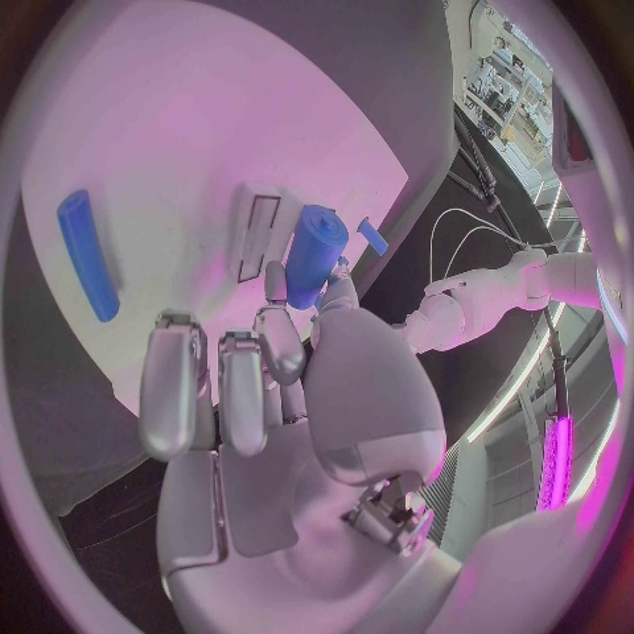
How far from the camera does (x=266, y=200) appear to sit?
9.1 cm

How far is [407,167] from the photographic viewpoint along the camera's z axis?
0.21m

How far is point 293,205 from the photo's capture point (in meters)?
0.11

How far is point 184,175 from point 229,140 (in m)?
0.03

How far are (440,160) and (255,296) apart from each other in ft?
1.60

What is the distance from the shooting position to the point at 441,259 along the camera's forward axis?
23.50 inches

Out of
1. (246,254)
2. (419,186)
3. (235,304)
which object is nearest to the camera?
(246,254)

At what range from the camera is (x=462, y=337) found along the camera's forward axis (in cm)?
26.1

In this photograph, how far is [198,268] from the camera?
0.328 feet

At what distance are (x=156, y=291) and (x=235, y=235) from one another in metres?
0.06

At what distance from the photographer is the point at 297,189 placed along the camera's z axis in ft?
0.38

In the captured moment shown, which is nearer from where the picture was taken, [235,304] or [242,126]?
[242,126]

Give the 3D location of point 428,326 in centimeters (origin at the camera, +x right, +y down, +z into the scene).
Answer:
(21.2, 1.5, 28.0)

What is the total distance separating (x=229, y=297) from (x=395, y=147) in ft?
0.73

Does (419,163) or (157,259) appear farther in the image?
(419,163)

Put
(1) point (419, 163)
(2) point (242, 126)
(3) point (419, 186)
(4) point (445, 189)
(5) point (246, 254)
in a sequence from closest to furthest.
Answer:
(2) point (242, 126) < (5) point (246, 254) < (1) point (419, 163) < (3) point (419, 186) < (4) point (445, 189)

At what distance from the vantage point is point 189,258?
90mm

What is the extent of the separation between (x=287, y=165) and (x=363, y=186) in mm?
112

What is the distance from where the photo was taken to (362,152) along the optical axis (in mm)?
133

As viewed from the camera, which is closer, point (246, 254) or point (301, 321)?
point (246, 254)

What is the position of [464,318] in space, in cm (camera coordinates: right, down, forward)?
(27.7, 0.4, 25.1)

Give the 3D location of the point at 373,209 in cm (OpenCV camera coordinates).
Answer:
(8.8, -12.0, 22.4)

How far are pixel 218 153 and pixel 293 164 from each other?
0.05m
